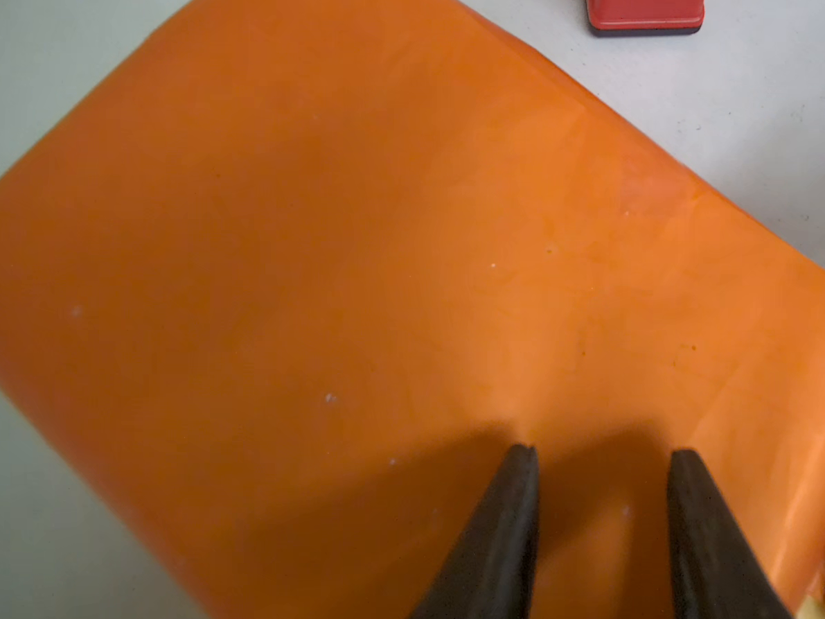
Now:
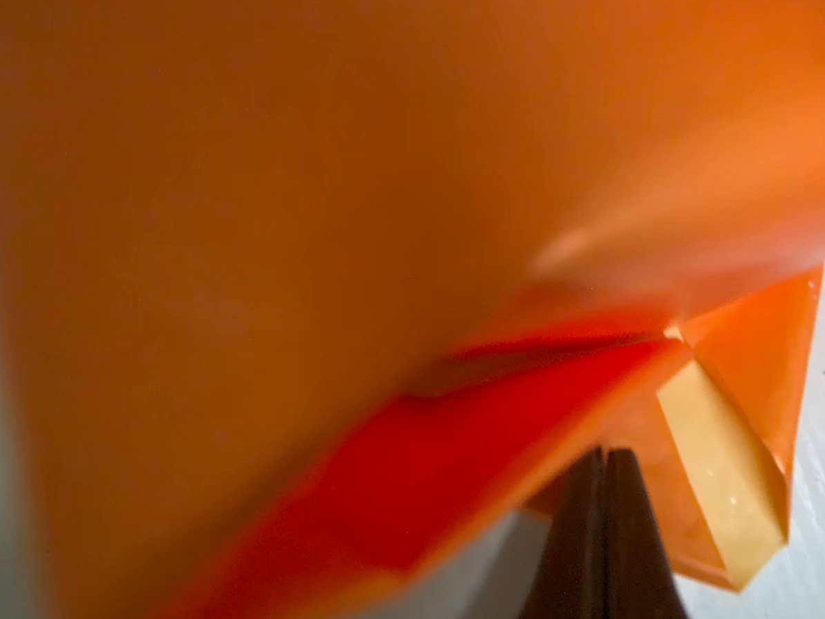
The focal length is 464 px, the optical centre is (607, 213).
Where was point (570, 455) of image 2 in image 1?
moved
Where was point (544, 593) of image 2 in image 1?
on the gripper
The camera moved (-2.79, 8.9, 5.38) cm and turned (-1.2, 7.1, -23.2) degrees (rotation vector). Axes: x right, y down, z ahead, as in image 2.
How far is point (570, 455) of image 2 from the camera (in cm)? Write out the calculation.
Match in image 1: it moved, so can't triangulate
Estimated depth ≈ 7.9 cm
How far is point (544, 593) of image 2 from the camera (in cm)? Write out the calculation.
Match in image 1: it moves with the camera, so can't triangulate
Estimated depth ≈ 6.0 cm
